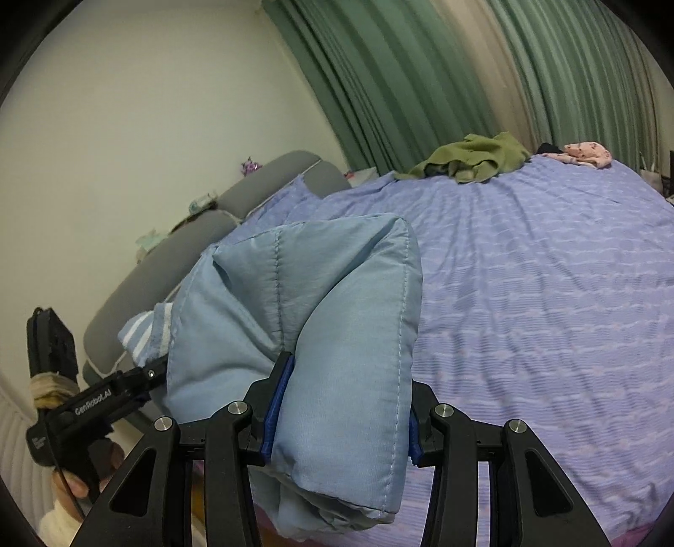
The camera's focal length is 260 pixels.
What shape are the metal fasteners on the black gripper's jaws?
Round
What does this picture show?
It shows a black gripper holding up light blue fabric beside a bed in a curtained room.
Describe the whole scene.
A black gripper holds a folded piece of light blue fabric in front of a bed with a bluish-purple striped cover. A green cloth and a pink patterned cloth lie at the far side of the bed, with green and beige curtains behind them. A grey padded headboard stands against a pale wall on the left, and part of a hand can be seen near another gripper at the lower left.
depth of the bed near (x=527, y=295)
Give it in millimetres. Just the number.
474
